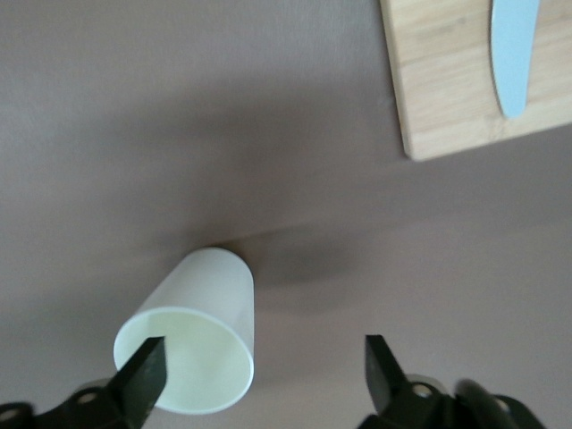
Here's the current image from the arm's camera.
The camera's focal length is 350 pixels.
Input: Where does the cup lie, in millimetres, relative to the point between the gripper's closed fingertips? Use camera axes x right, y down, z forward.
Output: (-34, -12, 14)
